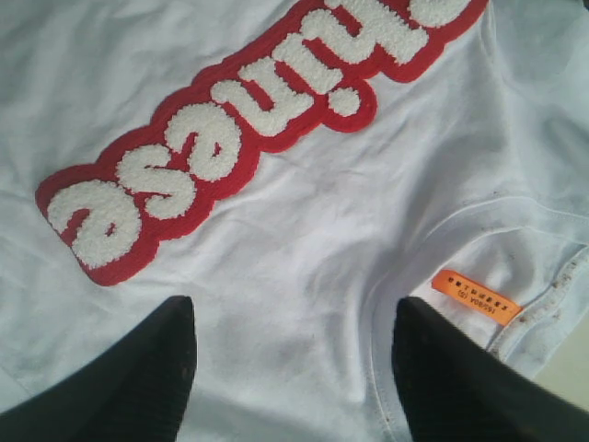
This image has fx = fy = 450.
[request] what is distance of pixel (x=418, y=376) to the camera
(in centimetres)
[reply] About 10.1 centimetres.
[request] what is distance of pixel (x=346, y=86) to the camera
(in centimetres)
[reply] About 28.0 centimetres.
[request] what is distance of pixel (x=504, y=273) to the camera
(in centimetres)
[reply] About 25.7 centimetres.
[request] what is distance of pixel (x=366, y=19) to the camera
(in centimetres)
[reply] About 28.3 centimetres.
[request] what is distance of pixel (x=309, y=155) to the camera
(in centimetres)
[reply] About 26.5 centimetres.
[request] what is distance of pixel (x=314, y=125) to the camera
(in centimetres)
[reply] About 27.0 centimetres.
